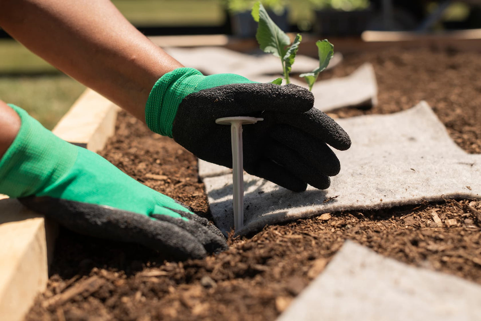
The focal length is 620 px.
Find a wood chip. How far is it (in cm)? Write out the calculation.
Pixel: (76, 291)
Edge pixels: (42, 306), (103, 279)
Size in pixels = sqrt((103 - 42)^2 + (306 - 279)^2) = 67 px
Physical size: about 6.3 cm
Depth = focal length * physical size / size in pixels = 620 * 6.3 / 67 = 58.3 cm
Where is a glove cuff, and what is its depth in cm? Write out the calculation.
Pixel: (169, 98)
Edge pixels: (150, 129), (189, 68)
Size in pixels = sqrt((189 - 150)^2 + (129 - 68)^2) = 72 px
Physical size: about 8.1 cm
Depth = focal length * physical size / size in pixels = 620 * 8.1 / 72 = 69.8 cm
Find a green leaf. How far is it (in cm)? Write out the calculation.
Pixel: (323, 61)
Edge pixels: (309, 89), (329, 42)
Size in pixels = sqrt((329 - 309)^2 + (89 - 42)^2) = 51 px
Physical size: about 6.0 cm
Depth = focal length * physical size / size in pixels = 620 * 6.0 / 51 = 72.9 cm
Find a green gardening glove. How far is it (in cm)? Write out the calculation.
Pixel: (263, 140)
Edge pixels: (151, 94), (346, 149)
Size in pixels = sqrt((346 - 151)^2 + (149 - 94)^2) = 203 px
Physical size: about 22.3 cm
Depth = focal length * physical size / size in pixels = 620 * 22.3 / 203 = 68.1 cm
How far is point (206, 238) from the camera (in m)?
0.628
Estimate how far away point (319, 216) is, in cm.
67.2
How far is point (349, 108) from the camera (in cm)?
108.1
